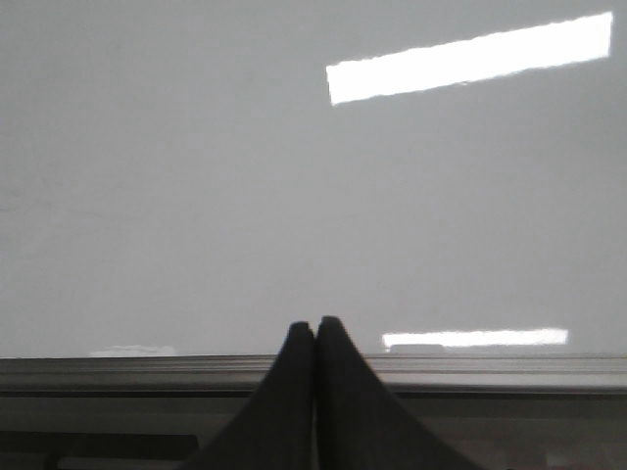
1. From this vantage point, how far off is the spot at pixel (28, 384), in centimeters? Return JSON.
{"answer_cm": 33.5}
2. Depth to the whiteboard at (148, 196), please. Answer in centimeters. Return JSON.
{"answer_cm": 35.3}
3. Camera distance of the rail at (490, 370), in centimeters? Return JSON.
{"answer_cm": 27.5}
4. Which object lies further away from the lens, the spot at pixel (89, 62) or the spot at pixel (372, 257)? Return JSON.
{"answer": "spot at pixel (89, 62)"}
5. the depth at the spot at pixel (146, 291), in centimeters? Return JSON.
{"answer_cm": 33.4}
